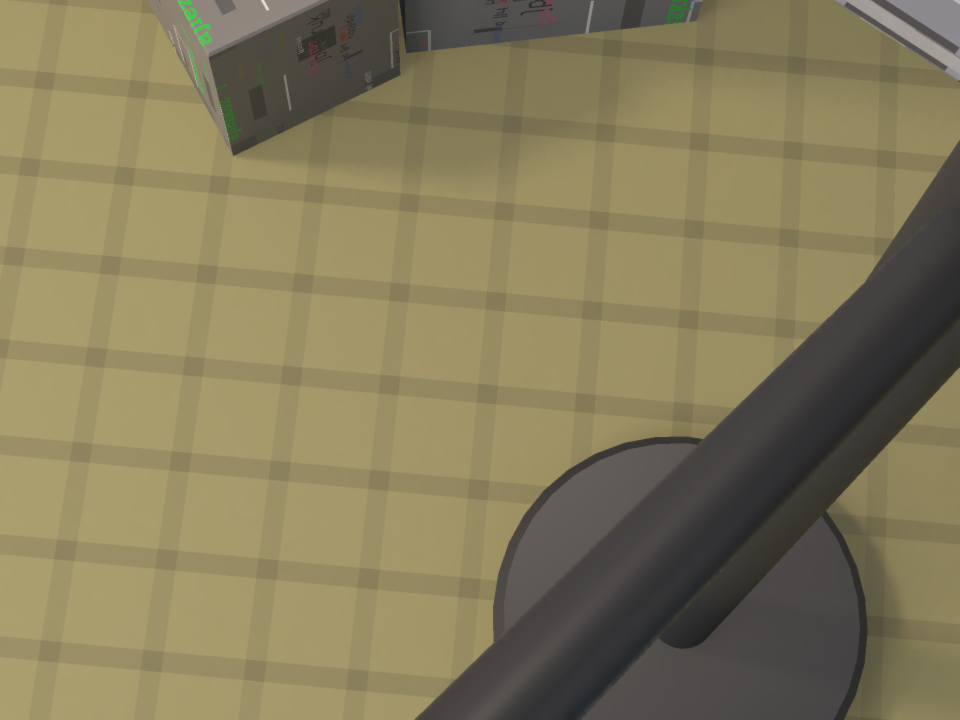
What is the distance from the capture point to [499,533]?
58.1 centimetres

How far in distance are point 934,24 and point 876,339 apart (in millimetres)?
429

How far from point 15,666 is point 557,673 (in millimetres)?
415

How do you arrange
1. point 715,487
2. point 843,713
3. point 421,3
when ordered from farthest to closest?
point 421,3 > point 843,713 > point 715,487

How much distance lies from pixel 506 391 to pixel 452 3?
0.409 feet

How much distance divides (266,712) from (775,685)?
5.97 inches

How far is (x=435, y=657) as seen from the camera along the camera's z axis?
0.569 m

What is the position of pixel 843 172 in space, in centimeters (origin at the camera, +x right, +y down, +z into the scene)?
(12.0, -6.2, 61.9)

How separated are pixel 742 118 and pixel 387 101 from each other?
11.8cm

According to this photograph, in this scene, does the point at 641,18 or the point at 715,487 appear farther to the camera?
the point at 641,18

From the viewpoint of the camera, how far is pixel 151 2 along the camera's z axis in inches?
24.46

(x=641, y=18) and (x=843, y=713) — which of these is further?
(x=641, y=18)

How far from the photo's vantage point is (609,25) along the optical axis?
2.059 feet

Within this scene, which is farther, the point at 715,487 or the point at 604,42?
the point at 604,42

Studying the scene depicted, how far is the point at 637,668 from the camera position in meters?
0.556

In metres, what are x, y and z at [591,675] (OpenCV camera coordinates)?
(0.011, 0.031, 0.185)

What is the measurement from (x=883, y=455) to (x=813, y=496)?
235mm

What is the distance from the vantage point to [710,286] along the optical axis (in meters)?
0.607

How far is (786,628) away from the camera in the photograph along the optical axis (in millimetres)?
561

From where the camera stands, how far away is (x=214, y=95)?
579mm

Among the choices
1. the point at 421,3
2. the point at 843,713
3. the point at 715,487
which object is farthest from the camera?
the point at 421,3

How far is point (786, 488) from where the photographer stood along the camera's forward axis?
20.7 centimetres

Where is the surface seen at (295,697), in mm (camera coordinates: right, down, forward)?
(-55, 101, 565)
